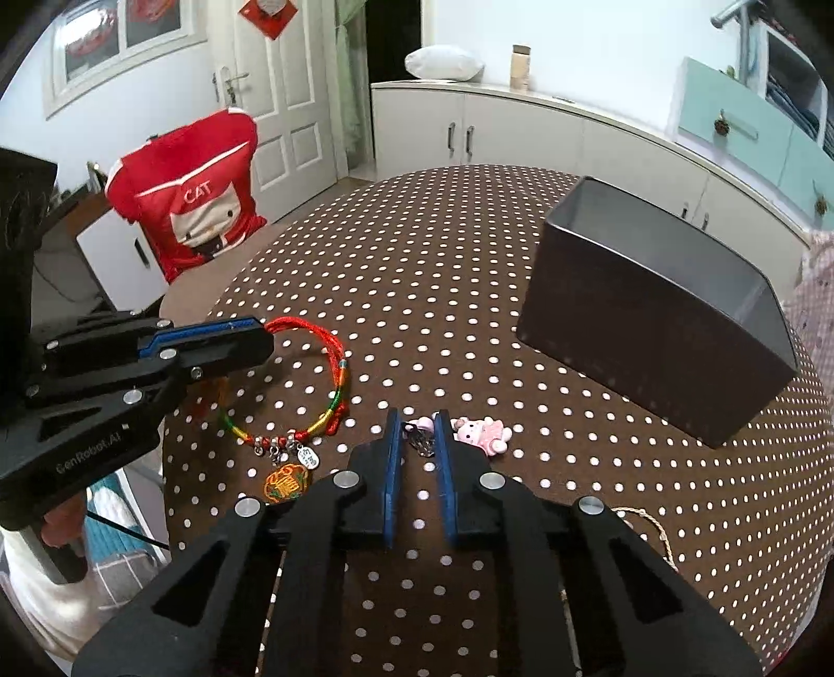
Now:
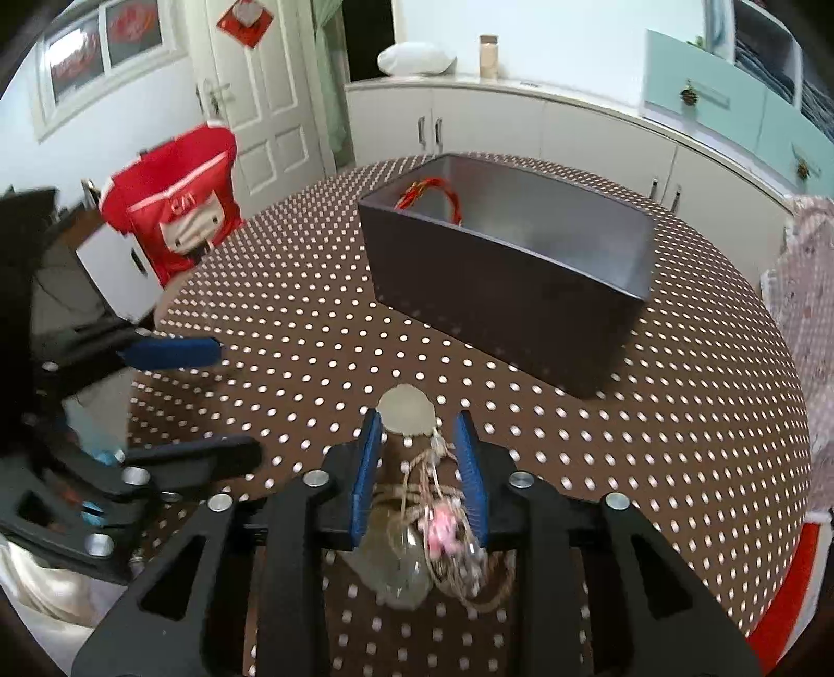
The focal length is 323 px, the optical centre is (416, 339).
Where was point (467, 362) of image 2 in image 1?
[627, 416]
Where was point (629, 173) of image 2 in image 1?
[662, 198]
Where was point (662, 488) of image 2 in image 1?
[761, 518]
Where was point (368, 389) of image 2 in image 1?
[541, 454]
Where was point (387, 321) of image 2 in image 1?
[537, 365]
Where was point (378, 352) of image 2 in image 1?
[539, 405]
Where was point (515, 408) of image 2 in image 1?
[671, 461]
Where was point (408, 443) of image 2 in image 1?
hidden
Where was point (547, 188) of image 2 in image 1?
[682, 232]
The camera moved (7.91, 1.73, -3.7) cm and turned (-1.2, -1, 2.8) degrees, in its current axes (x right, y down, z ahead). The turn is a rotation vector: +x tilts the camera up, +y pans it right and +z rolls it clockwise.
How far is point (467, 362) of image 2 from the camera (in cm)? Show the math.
In image 1: (627, 416)
Lens distortion: too large to triangulate
Depth ≈ 16.3 cm
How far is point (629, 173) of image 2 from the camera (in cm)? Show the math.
In image 1: (662, 198)
Lens distortion: too large to triangulate
Depth ≈ 62.9 cm
